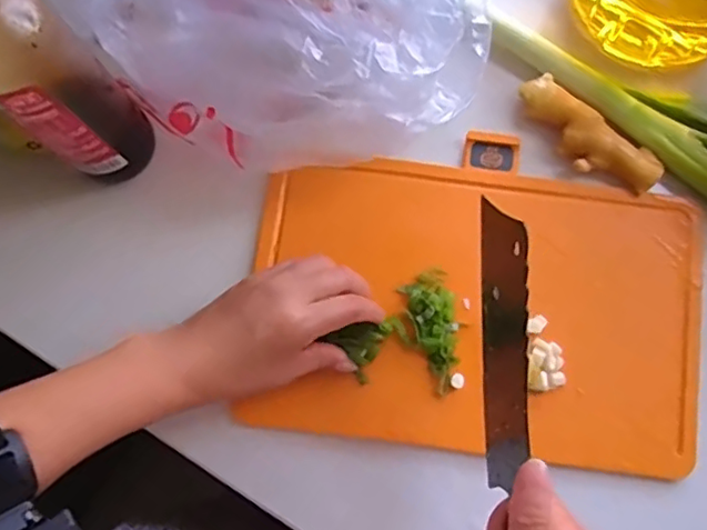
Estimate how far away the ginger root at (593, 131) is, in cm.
49.0
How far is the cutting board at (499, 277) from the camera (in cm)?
46.8
